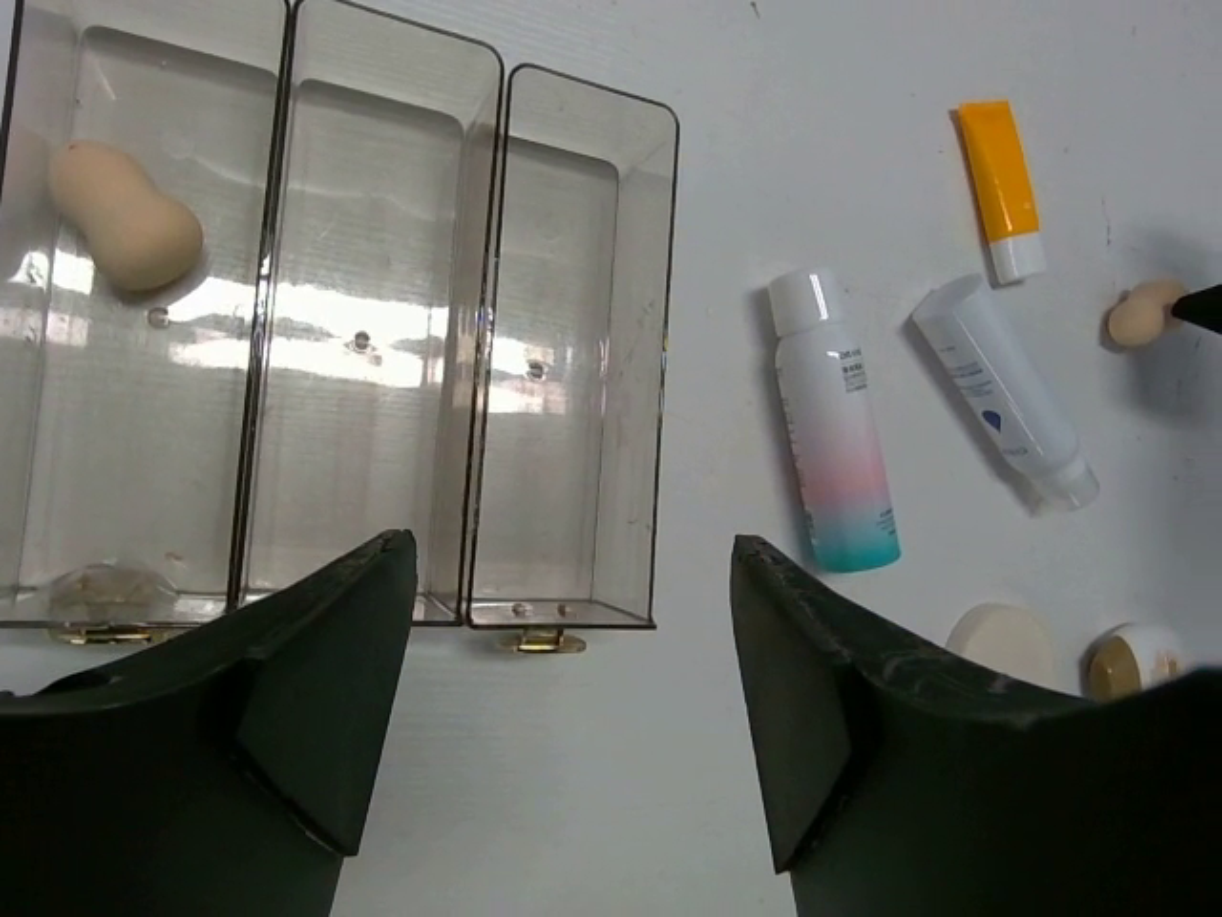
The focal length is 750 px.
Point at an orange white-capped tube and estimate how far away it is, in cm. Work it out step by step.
Pixel: (986, 123)
Opposite edges: (980, 102), (1024, 278)
Apparent size = sqrt((1024 - 980)**2 + (278 - 102)**2) = 181 px
Actual size ~ 11.6 cm
Depth = focal length * actual size / apparent size = 750 * 11.6 / 181 = 48.1 cm
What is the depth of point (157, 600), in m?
0.26
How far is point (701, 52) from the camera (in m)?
0.40
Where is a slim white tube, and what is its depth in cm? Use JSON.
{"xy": [969, 333], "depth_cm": 42.6}
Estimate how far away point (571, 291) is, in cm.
36.9
